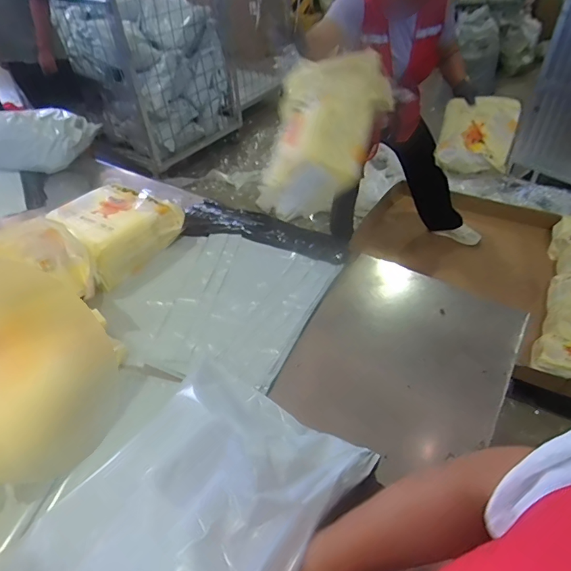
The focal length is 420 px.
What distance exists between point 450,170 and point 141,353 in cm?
132.0

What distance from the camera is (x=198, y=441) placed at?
1.761 feet

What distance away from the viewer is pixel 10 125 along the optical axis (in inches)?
51.24

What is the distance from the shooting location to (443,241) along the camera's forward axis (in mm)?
2302

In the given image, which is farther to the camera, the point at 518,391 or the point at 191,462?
the point at 518,391

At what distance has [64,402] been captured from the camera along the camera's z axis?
68.8 centimetres

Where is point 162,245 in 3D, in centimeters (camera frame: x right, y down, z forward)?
(-29.9, -9.6, 102.4)

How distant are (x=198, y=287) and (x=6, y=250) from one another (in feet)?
1.252

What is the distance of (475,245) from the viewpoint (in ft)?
7.250

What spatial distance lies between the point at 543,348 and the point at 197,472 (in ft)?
4.946

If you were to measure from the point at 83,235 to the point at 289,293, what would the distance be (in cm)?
45.8

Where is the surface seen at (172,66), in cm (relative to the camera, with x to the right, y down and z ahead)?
(-69.1, -133.7, 257.4)

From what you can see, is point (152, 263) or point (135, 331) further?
point (152, 263)

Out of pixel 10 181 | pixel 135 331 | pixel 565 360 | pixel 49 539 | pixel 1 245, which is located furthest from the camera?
pixel 565 360

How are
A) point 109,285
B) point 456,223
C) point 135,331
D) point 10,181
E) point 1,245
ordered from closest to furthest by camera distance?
point 1,245
point 135,331
point 109,285
point 10,181
point 456,223

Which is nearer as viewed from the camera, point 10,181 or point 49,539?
point 49,539

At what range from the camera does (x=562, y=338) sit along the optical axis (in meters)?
1.651

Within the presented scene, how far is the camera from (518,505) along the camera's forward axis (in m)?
0.314

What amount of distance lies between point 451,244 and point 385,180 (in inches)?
25.11

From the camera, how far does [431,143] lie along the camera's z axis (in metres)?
1.923

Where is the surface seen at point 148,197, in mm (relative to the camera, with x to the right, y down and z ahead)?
(-320, -208, 991)

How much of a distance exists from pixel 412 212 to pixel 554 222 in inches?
32.33

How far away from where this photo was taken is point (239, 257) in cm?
100.7
